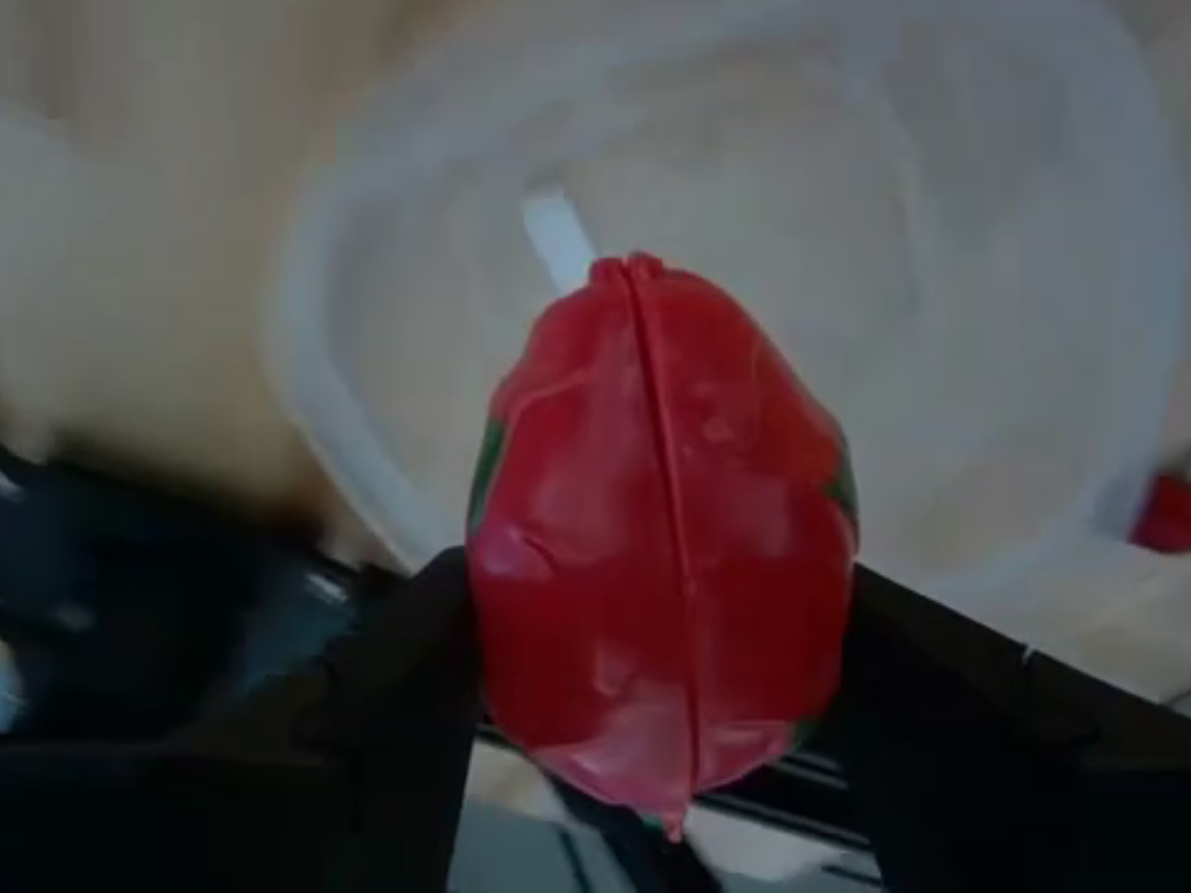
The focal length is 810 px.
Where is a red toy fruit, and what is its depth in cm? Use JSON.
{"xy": [656, 571], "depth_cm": 7.6}
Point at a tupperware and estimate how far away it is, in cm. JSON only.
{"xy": [1083, 274], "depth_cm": 18.4}
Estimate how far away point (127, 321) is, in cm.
22.8
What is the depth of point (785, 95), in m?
0.17
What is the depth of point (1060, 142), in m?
0.16
